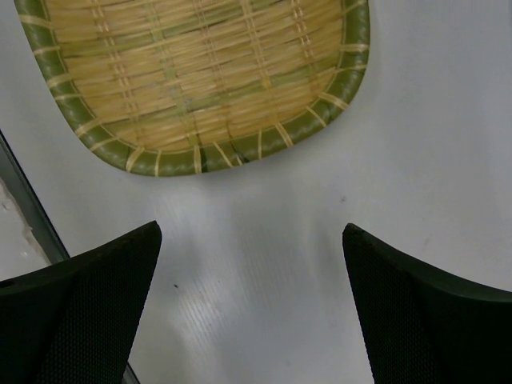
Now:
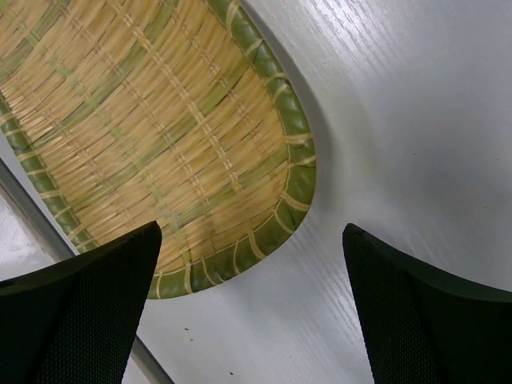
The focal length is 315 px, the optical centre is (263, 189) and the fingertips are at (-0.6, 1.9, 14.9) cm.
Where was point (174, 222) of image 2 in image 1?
[183, 106]
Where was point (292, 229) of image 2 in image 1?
[326, 123]
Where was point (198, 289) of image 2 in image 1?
[209, 169]
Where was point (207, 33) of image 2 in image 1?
out of view
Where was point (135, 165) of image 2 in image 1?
[152, 33]
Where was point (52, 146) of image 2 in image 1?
out of view
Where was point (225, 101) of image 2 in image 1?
[283, 3]
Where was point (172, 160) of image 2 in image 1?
[198, 43]
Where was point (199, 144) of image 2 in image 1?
[236, 36]
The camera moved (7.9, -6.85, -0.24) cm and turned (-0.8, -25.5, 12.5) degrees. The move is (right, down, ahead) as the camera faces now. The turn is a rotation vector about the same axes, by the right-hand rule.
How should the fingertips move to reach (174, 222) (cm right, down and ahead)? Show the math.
In image 1: (183, 106)
Lens distortion: small
Corrected for the turn = (183, 106) rotated by (0.8, 25.5, -12.5) degrees = (308, 107)
Shift in x = 308 − 174 = 134 px
Pixels from centre = 308 − 263 = 45 px
Depth = (focal length × move right − pixels from centre × move ahead) ÷ shift = (315 × 7.9 − 45 × (-0.24)) ÷ 134 = (2488.5 − (-10.8)) ÷ 134 = 2499.3 ÷ 134 = 18.7 cm
Right of the camera = (x − centre x) × depth ÷ focal length = (174 − 263) × 18.7 ÷ 315 = -5.3 cm
Down from the camera = (y − centre y) × depth ÷ focal length = (222 − 189) × 18.7 ÷ 315 = 2.0 cm
From the fingertips = (right, down, depth) − fingertips = (-5.3, 2.0, 18.7) − (-0.6, 1.9, 14.9) = (-4.7, 0.1, 3.8) cm
Between the fingers? no
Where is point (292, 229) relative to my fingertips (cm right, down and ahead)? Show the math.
In image 1: (326, 123)
Lens distortion: small
Corrected for the turn = (326, 123) rotated by (0.8, 25.5, -12.5) degrees = (476, 72)
Shift in x = 476 − 292 = 184 px
Pixels from centre = 476 − 263 = 213 px
Depth = (focal length × move right − pixels from centre × move ahead) ÷ shift = (315 × 7.9 − 213 × (-0.24)) ÷ 184 = (2488.5 − (-51.12)) ÷ 184 = 2539.62 ÷ 184 = 13.8 cm
Right of the camera = (x − centre x) × depth ÷ focal length = (292 − 263) × 13.8 ÷ 315 = 1.3 cm
Down from the camera = (y − centre y) × depth ÷ focal length = (229 − 189) × 13.8 ÷ 315 = 1.8 cm
From the fingertips = (right, down, depth) − fingertips = (1.3, 1.8, 13.8) − (-0.6, 1.9, 14.9) = (1.9, -0.1, -1.1) cm
Between the fingers? yes
